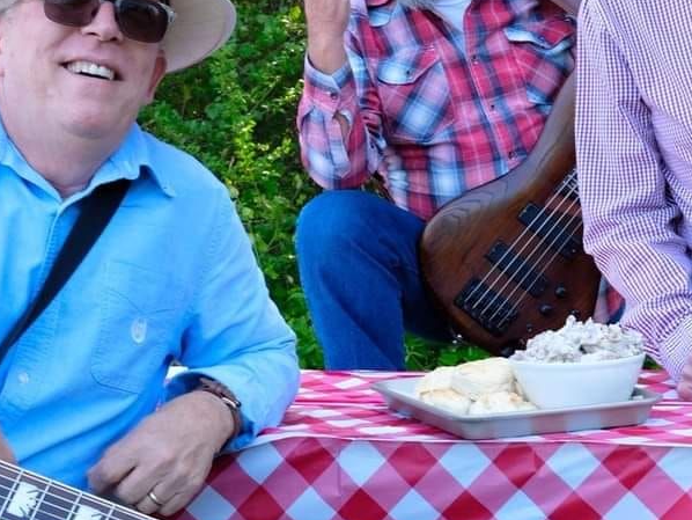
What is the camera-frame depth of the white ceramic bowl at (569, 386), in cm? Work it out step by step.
Edges: (515, 381), (638, 380)
Real size across the line of sight: about 20.0 cm
Size in pixels = sqrt((638 - 515)^2 + (381 - 380)^2) = 123 px
Focal length: about 1530 px
Depth = focal length * real size / size in pixels = 1530 * 20.0 / 123 = 248.8 cm
